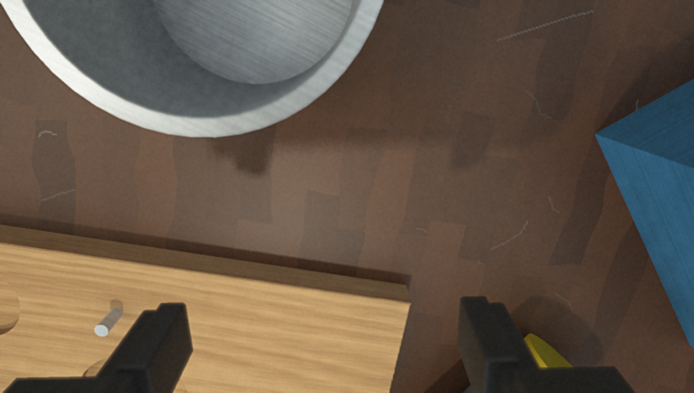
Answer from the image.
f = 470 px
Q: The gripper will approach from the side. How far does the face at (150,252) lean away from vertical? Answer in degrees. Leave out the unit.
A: 0
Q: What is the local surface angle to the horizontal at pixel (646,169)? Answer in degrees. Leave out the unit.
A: 90
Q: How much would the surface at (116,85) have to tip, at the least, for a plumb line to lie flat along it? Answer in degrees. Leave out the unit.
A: 0
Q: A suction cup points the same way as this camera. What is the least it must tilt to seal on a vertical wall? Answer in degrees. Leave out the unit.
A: 72
